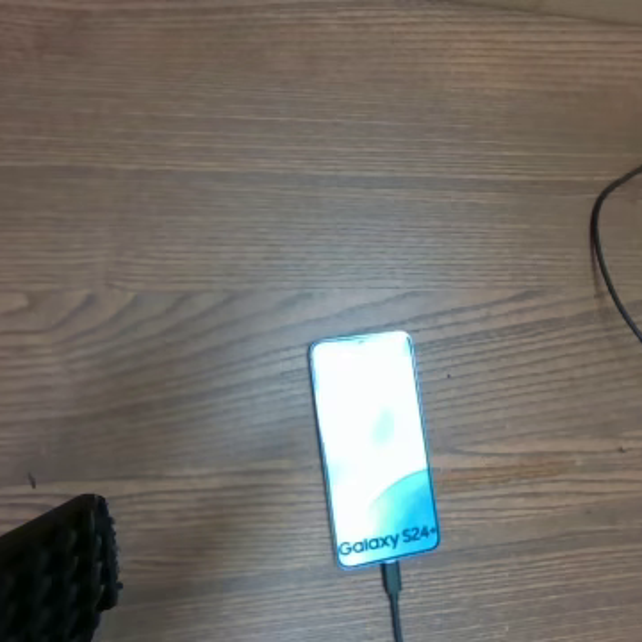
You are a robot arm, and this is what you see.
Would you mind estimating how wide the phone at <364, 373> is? 73 millimeters.
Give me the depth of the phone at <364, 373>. 417 millimeters.
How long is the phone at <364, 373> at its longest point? 158 millimeters.
